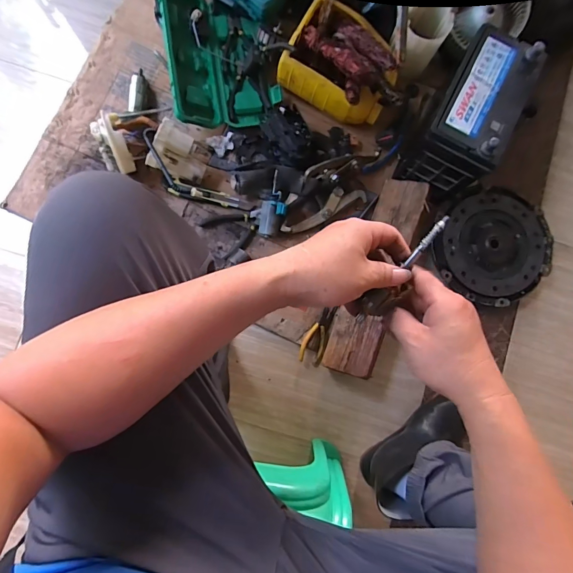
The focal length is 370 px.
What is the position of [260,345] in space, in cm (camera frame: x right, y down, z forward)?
(-5.3, 12.1, 74.6)

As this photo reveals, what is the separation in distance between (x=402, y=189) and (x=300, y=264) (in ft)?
1.728

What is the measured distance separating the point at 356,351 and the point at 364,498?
298mm

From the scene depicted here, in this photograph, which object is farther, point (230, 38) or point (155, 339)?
point (230, 38)

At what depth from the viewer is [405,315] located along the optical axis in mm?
342

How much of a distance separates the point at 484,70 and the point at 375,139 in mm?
226

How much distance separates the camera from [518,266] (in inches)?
29.63

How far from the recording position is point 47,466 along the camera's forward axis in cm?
25.6

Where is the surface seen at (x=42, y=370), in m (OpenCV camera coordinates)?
(-0.165, 0.057, 0.247)

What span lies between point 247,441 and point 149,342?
1.726 ft

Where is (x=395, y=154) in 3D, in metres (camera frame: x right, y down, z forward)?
(0.236, -0.285, 0.790)

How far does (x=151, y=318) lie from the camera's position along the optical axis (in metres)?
0.270

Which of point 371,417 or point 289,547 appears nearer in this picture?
point 289,547

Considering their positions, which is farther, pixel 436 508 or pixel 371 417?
pixel 371 417

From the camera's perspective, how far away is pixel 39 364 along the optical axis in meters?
0.249

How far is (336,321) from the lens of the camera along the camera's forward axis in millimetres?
714

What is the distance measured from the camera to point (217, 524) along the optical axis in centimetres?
32.7

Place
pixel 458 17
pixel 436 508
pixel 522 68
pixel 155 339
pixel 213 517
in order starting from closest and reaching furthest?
pixel 155 339, pixel 213 517, pixel 436 508, pixel 522 68, pixel 458 17

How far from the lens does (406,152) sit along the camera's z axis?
0.785 meters

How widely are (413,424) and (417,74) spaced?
0.726 m

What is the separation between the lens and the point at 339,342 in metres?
0.697

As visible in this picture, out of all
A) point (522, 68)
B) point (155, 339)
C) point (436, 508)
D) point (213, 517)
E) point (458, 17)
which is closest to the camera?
point (155, 339)

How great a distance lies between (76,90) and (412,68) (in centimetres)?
70.8
